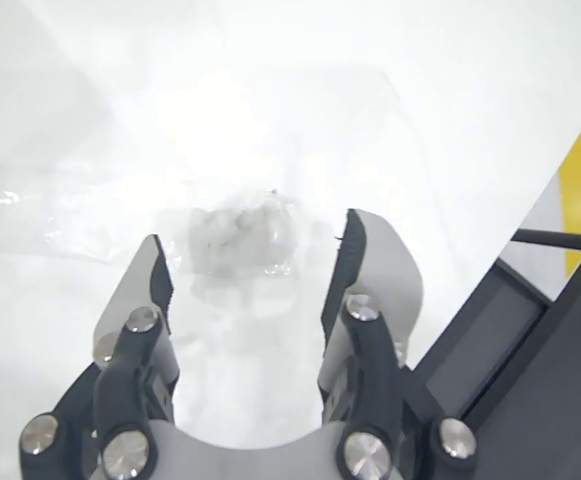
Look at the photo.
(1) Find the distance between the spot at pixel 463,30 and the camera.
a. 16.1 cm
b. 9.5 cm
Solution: a
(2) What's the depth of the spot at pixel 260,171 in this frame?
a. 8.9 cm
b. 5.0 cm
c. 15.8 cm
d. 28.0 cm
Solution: c
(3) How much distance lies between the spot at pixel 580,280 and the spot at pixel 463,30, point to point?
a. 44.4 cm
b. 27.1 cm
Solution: a
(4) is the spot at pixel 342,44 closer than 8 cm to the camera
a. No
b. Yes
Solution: a
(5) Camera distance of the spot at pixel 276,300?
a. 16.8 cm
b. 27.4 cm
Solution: a
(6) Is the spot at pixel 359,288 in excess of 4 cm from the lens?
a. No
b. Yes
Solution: b
